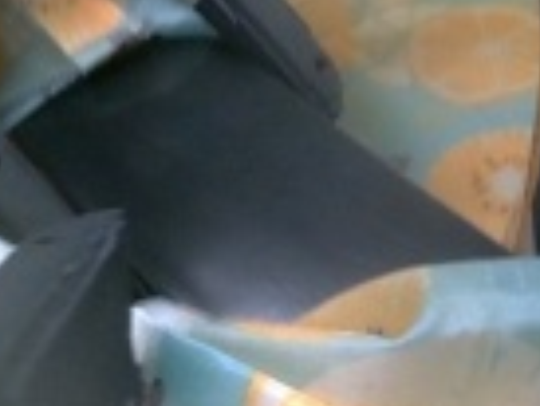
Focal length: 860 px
* **measured distance the spot at pixel x=179, y=340 to the spot at pixel x=88, y=139 (centimeters):** 9.0
* **Euclidean the spot at pixel x=364, y=9–the spot at pixel x=17, y=360 (centimeters):** 18.1
* **viewer distance to the spot at pixel x=167, y=132 (centimeters):** 17.4
* **depth order the spot at pixel x=17, y=360 vs the spot at pixel x=364, y=9 - farther:** spot at pixel x=364, y=9
* **distance the spot at pixel x=404, y=57 to the spot at pixel x=419, y=100 (centimeters):** 1.3
